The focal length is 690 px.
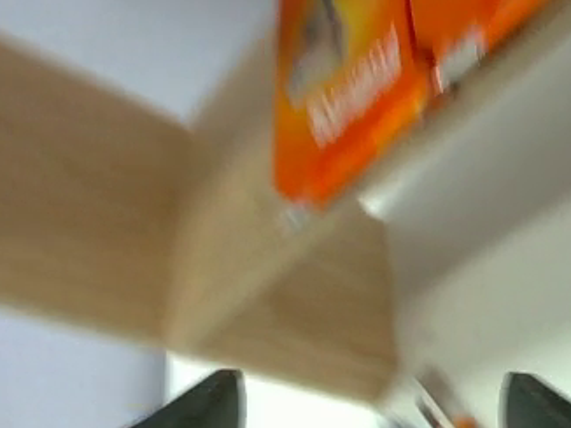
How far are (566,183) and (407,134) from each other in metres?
0.243

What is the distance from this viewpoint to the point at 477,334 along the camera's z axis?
508mm

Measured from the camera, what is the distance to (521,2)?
24.8 centimetres

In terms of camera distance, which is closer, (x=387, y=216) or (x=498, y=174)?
(x=498, y=174)

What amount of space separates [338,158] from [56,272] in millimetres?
212

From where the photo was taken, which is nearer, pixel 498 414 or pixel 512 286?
pixel 498 414

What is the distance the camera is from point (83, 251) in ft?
1.493

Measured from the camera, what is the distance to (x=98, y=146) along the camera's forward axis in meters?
0.505

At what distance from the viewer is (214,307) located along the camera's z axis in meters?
0.431

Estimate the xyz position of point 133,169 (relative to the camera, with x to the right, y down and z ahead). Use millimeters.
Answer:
(-106, -30, 513)

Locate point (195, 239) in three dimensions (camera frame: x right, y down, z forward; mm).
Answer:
(-59, 18, 475)

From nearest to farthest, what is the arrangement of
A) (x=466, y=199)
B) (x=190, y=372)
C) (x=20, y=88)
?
1. (x=20, y=88)
2. (x=466, y=199)
3. (x=190, y=372)

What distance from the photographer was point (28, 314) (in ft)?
1.378

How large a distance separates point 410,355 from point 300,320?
0.105m

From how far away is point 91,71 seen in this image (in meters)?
0.677

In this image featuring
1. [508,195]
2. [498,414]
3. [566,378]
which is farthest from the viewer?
[508,195]

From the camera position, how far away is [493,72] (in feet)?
0.902

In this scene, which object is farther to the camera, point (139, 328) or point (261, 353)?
point (261, 353)

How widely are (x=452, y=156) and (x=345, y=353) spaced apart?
0.205 metres

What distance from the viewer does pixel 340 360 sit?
1.759ft

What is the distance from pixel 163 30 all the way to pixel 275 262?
332 mm

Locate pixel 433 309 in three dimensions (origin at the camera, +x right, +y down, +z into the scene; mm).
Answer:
(123, 79, 562)

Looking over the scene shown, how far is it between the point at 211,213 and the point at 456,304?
212 mm
